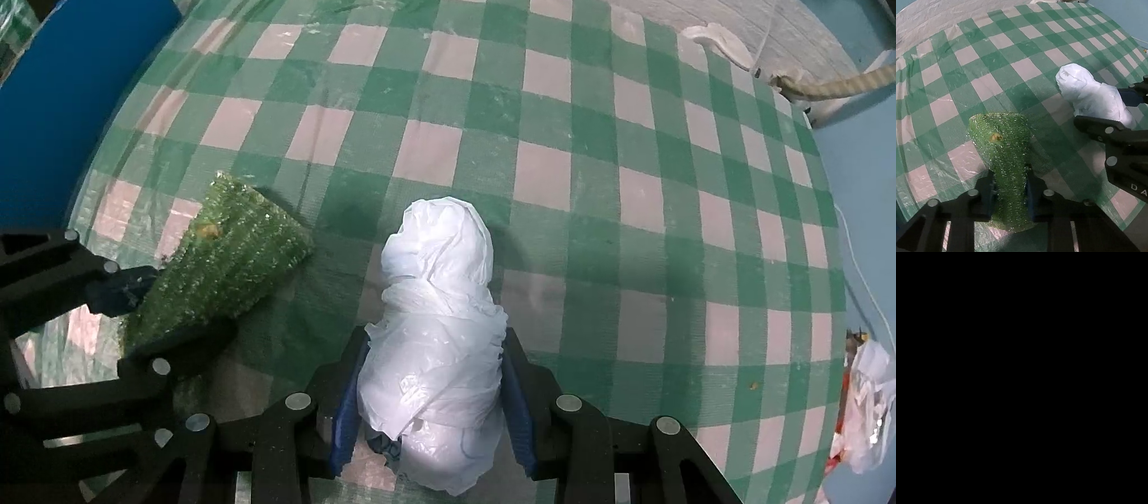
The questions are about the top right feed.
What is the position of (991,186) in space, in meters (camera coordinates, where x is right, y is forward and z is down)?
(-0.020, 0.082, 0.041)

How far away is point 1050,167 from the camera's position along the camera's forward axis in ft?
0.42

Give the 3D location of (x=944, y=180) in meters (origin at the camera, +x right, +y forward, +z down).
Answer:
(-0.078, 0.111, 0.055)

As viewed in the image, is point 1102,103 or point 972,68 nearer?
point 1102,103

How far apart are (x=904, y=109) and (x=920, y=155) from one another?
0.07 meters

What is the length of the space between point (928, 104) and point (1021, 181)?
0.464ft

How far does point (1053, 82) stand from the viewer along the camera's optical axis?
0.541 ft

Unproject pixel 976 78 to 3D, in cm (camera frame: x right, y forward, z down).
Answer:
(-5.8, 15.7, -6.1)

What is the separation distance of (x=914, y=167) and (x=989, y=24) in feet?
0.81

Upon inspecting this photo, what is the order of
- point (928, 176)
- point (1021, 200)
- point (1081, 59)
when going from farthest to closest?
point (1081, 59)
point (928, 176)
point (1021, 200)

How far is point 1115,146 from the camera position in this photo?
7.3 centimetres

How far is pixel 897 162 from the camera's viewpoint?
0.326 ft

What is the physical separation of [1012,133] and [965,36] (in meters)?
0.19

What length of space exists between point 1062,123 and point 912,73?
0.23m

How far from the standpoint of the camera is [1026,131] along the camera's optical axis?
12.6 cm

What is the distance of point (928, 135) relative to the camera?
0.407 feet

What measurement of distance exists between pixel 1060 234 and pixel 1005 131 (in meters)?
0.09

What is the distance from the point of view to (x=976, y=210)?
2.47 inches

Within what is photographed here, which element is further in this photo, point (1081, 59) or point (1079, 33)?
point (1079, 33)

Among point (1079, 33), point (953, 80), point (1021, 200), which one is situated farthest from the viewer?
point (1079, 33)

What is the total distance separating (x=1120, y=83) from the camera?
17.7 centimetres

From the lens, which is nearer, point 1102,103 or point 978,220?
point 978,220

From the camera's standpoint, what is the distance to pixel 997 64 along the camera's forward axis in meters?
0.17
